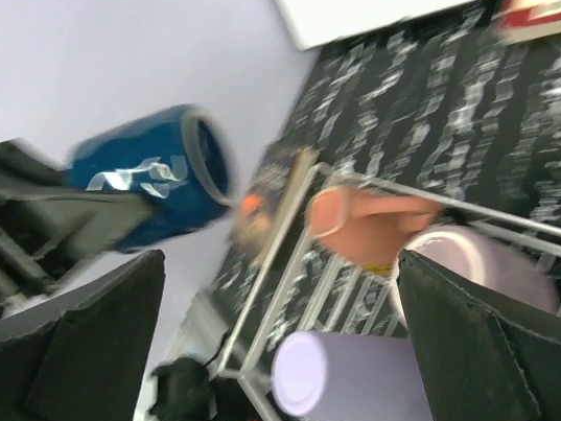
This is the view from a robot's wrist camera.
How far is the mauve cup at (356, 382) beyond where the jaws currently end, along the gripper axis? A rough figure will do.
0.01 metres
Need the left-right offset of the terracotta cup at (366, 228) wrt the fingertips. A rough figure will do.
Right 0.08 metres
By how much should the gripper move forward to bring its tips level with the dark blue cup at (166, 156)? A rough figure will do.
0.10 metres
If we only count the gripper's forward direction, how far is the terracotta cup at (366, 228) from the fingertips? A rough figure will do.
0.14 metres
In this wrist-cam shot, is the mauve cup at (356, 382) on the left or the right side of the fingers?
Right
How far to the side of the end effector does the dark blue cup at (166, 156) lie? A rough figure will do.
Left 0.07 metres
